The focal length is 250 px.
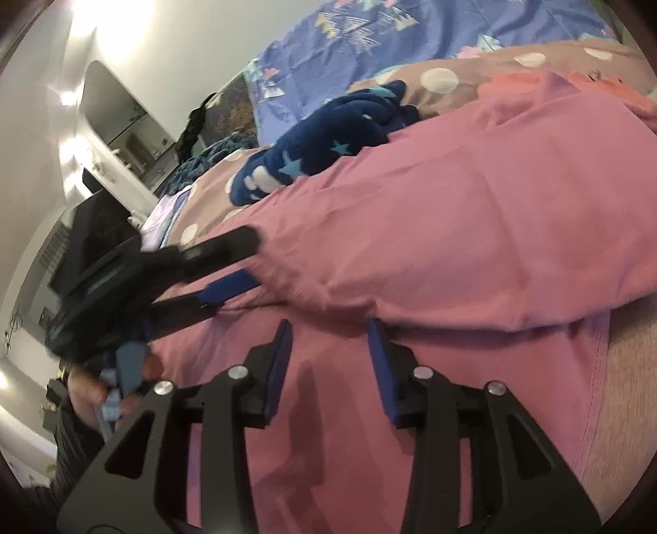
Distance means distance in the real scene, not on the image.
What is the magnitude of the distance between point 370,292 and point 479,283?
0.056 metres

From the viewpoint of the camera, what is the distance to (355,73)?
27.03 inches

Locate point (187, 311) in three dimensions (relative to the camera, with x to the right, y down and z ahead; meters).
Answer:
(-0.118, 0.042, 0.182)

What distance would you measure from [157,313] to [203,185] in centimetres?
65.1

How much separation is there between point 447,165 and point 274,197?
0.736 feet

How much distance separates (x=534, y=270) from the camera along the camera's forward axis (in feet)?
0.239

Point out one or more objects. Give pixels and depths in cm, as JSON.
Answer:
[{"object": "polka-dot bedspread", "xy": [472, 70], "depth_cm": 30.0}]

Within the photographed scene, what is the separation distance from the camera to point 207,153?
3.457 feet

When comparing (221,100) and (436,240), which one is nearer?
(436,240)

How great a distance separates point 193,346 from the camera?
0.203 metres

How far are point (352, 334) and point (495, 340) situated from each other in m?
0.067

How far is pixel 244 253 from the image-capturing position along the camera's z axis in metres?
0.132

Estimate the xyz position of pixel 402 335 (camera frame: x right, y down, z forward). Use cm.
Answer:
(3.1, 3.2, 10.2)

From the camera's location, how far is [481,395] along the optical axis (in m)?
0.062

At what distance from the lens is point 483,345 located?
0.076m

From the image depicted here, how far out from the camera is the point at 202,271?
0.122 metres

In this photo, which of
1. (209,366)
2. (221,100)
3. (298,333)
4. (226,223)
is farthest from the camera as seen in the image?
(221,100)

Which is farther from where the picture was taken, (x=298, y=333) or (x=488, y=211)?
(x=298, y=333)
